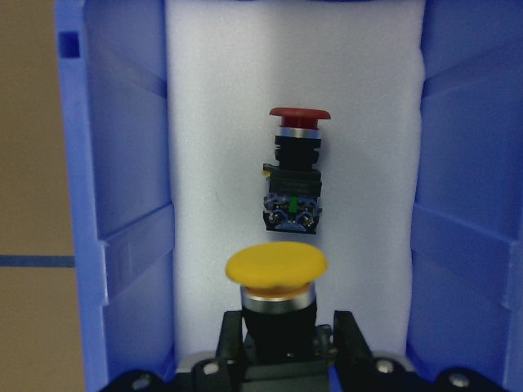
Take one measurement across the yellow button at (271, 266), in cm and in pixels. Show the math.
Real size ≈ 4.0 cm
Edges: (226, 266), (326, 266)
Apparent size = 326 - 226 = 100 px
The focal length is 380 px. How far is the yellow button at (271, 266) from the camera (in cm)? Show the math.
Depth = focal length * real size / apparent size = 380 * 4.0 / 100 = 15.2 cm
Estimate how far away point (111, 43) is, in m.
0.17
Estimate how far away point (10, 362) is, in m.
0.31
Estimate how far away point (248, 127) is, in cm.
26.1
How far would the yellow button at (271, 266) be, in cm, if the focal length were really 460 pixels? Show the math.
Depth = focal length * real size / apparent size = 460 * 4.0 / 100 = 18.4 cm
